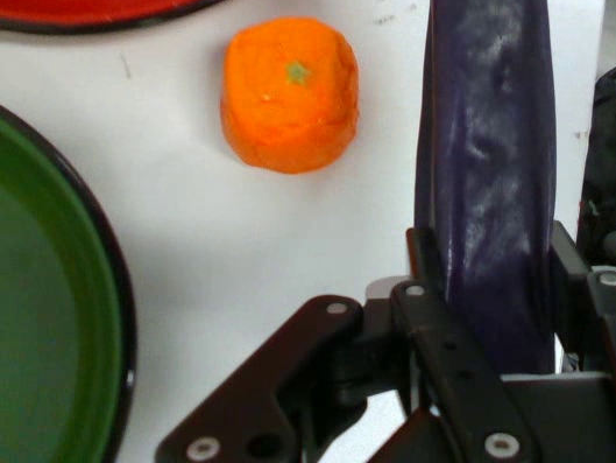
Where in the image do you see an eggplant, and how far from the camera (in mm)? Answer in JSON. Answer: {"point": [489, 161], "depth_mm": 182}
